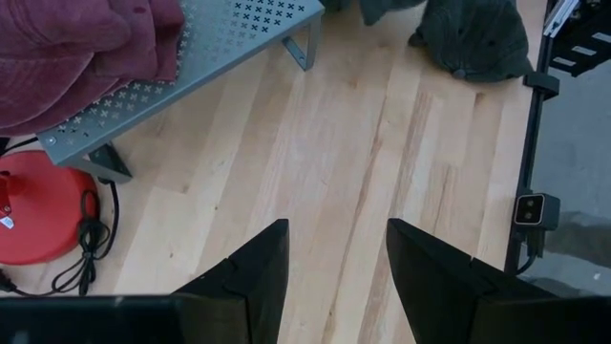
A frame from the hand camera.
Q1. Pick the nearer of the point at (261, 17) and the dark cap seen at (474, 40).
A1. the point at (261, 17)

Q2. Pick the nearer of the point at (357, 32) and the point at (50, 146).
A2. the point at (50, 146)

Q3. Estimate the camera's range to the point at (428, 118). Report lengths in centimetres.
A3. about 48.3cm

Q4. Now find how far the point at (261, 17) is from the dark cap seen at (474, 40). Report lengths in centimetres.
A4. about 34.4cm

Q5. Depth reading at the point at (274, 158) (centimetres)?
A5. about 45.2cm

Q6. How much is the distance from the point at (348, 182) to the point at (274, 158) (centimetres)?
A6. about 11.4cm

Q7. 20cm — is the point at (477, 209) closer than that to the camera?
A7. no

